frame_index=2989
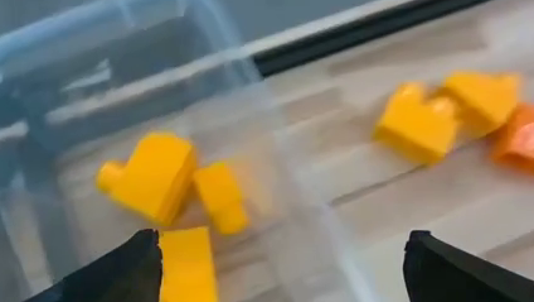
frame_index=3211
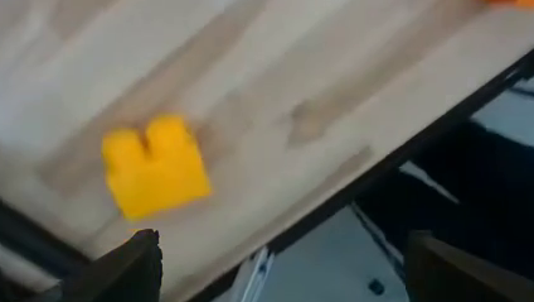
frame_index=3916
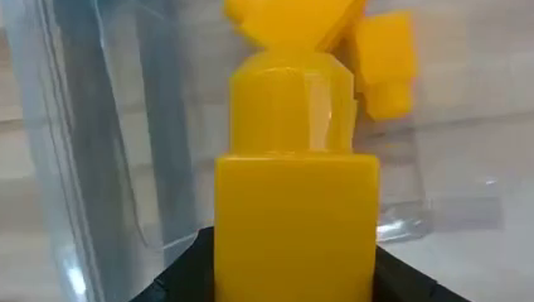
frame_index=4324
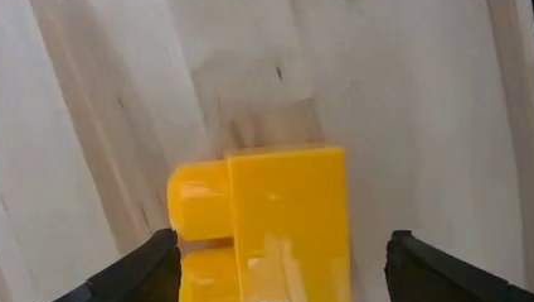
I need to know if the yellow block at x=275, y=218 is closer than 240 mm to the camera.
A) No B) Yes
B

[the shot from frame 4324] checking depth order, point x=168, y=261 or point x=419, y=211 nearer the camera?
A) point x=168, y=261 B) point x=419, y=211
A

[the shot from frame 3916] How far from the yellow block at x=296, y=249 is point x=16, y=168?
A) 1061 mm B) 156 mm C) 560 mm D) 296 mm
D

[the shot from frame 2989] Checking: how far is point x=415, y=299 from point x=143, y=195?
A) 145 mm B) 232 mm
B

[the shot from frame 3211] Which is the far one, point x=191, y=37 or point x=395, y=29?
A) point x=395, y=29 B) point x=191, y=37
A

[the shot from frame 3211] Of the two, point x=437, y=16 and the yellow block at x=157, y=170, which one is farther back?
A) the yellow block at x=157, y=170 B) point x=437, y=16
B

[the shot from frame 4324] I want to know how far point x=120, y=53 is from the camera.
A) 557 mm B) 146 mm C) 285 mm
B

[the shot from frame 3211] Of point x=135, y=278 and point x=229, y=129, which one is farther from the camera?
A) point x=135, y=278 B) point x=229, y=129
B

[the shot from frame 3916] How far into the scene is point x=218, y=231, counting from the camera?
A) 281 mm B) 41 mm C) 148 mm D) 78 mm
D

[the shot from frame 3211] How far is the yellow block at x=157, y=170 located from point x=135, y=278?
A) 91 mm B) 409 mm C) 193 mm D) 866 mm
C

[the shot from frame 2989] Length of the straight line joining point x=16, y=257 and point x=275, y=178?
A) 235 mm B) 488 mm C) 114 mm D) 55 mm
A

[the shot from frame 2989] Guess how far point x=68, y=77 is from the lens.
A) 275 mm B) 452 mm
A

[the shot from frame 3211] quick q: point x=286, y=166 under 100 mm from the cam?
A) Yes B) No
B

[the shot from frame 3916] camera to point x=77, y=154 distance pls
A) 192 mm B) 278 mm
B

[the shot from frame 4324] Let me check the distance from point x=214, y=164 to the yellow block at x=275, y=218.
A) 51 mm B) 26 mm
B

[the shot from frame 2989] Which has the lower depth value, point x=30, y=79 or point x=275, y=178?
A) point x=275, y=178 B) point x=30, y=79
B

